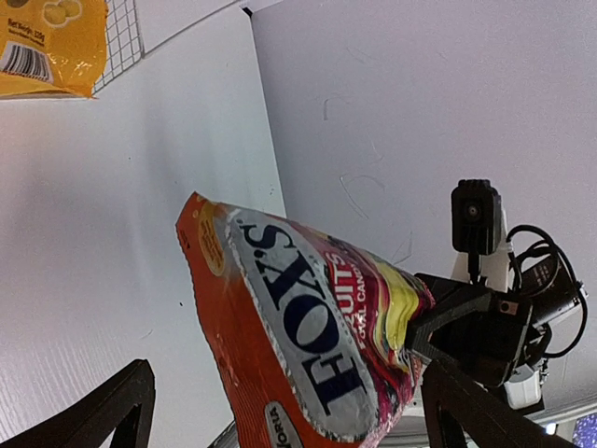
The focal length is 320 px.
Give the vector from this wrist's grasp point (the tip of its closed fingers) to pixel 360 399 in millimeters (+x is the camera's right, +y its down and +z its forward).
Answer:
(22, 3, -6)

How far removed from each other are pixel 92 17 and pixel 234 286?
0.708ft

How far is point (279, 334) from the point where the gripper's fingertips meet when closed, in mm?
17

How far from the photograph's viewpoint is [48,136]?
190 millimetres

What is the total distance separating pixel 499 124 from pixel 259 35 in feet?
1.839

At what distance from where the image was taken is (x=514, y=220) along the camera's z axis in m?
0.501

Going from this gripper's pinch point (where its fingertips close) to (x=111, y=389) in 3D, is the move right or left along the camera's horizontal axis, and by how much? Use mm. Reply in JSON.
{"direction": "left", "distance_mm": 49}

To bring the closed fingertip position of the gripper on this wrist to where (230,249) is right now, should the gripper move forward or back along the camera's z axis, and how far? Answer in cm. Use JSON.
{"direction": "forward", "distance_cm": 2.3}

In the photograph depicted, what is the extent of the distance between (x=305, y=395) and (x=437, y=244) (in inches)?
21.57

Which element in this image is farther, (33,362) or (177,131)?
(177,131)

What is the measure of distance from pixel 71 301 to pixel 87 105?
16.4 cm

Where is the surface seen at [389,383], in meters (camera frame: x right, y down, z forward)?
(0.039, 0.064, 0.108)

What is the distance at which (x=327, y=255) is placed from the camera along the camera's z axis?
12.9 centimetres

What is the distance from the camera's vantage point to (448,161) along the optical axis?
0.542 metres

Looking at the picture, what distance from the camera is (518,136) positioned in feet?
1.598

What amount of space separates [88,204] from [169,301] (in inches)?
4.83

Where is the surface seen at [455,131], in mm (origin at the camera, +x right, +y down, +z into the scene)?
(316, -167, 533)

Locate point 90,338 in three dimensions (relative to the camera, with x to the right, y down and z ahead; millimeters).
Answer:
(-151, 91, 197)

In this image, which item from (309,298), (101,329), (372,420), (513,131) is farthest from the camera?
(513,131)

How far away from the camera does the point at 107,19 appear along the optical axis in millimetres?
185

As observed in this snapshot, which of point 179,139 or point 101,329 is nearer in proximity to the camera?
point 101,329

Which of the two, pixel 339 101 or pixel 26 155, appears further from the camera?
pixel 339 101

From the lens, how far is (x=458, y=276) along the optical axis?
9.16 inches

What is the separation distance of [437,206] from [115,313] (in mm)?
544

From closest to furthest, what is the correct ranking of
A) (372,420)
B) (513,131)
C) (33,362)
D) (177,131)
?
(372,420) → (33,362) → (177,131) → (513,131)

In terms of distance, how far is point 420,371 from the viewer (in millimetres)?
156

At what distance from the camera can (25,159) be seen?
0.557 feet
